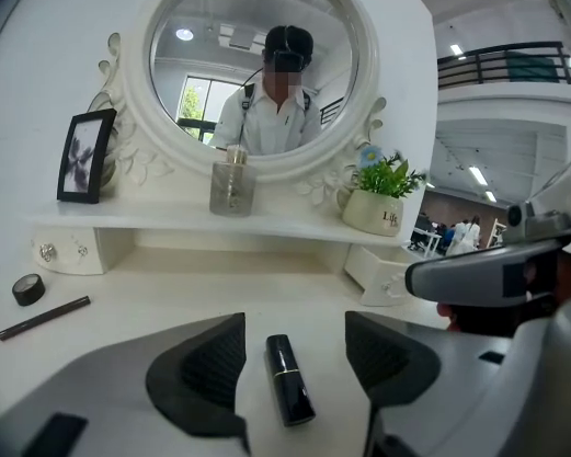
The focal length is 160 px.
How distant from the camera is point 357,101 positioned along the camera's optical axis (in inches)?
11.59

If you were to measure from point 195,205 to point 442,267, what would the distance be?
32.3cm

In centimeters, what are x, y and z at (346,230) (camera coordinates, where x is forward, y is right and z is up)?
(28.8, 11.1, -0.4)

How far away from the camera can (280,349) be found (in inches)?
4.90

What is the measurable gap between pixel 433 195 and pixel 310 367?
6.424 m

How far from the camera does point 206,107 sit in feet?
0.878

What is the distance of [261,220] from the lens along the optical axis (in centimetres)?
25.2

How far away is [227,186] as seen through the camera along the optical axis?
0.223 metres

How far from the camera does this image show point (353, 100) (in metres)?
0.295

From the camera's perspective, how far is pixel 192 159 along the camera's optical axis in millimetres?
248

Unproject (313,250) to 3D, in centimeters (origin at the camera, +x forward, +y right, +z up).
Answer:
(38.6, 6.7, -5.2)

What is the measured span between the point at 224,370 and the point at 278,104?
412 millimetres

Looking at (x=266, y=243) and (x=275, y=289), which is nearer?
(x=275, y=289)

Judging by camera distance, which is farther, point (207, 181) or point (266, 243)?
point (266, 243)

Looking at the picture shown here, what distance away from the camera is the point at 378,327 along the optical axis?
0.062 meters

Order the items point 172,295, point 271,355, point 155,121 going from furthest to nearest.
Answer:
1. point 155,121
2. point 172,295
3. point 271,355

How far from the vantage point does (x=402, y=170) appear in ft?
0.947

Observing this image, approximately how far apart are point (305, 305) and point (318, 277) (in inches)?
3.25

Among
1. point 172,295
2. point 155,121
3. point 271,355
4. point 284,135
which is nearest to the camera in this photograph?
point 271,355

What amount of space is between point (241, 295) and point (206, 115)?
33.1 cm

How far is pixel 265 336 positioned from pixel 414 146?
2.226ft

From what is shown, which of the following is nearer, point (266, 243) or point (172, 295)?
point (172, 295)

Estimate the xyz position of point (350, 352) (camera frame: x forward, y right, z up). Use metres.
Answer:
(0.077, 0.036, -0.071)
